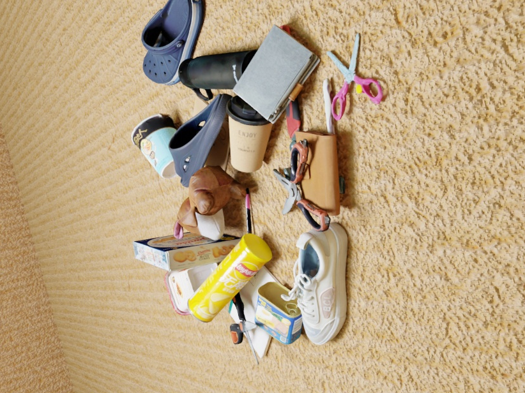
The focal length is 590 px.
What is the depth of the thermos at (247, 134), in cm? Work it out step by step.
Edge pixels: (239, 96), (244, 172)
Actual span across the line of sight ≈ 13.9 cm
Span in the image = √((244 - 239)² + (172 - 96)²) = 76 px
Depth = focal length × actual span / span in the image = 590 × 13.9 / 76 = 107.9 cm
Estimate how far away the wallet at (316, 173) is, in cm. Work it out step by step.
Edge pixels: (322, 133), (329, 215)
Actual span across the line of sight ≈ 13.5 cm
Span in the image = √((329 - 322)² + (215 - 133)²) = 82 px
Depth = focal length × actual span / span in the image = 590 × 13.5 / 82 = 97.1 cm
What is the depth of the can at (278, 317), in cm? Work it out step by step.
Edge pixels: (280, 284), (280, 342)
Actual span across the line of sight ≈ 11.4 cm
Span in the image = 342 - 284 = 58 px
Depth = focal length × actual span / span in the image = 590 × 11.4 / 58 = 116.0 cm
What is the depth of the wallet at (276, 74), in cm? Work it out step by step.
Edge pixels: (298, 41), (251, 107)
Actual span across the line of sight ≈ 13.3 cm
Span in the image = √((298 - 251)² + (107 - 41)²) = 81 px
Depth = focal length × actual span / span in the image = 590 × 13.3 / 81 = 96.9 cm
